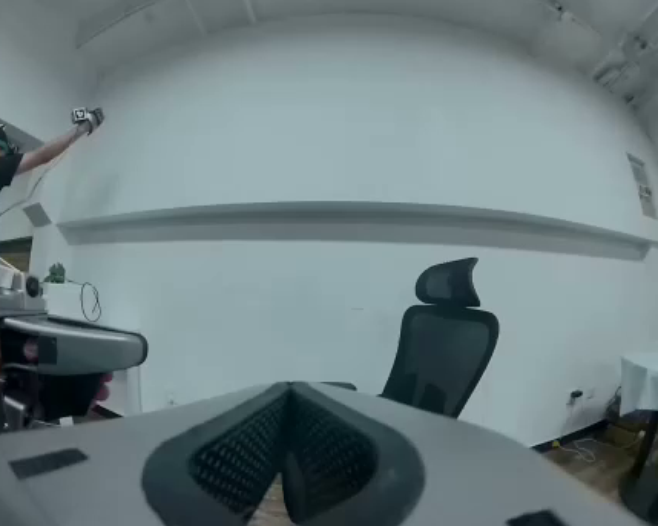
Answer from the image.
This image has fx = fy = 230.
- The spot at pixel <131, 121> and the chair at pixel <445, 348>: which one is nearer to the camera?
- the chair at pixel <445, 348>
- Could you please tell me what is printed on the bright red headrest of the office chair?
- The office chair's headrest is actually black rather than bright red, and no print is visible on it.
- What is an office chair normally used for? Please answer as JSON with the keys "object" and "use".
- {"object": "office chair", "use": "sitting at a desk"}
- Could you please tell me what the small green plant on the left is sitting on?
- A white box-like surface
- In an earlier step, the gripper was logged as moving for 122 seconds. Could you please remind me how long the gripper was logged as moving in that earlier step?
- 122 seconds
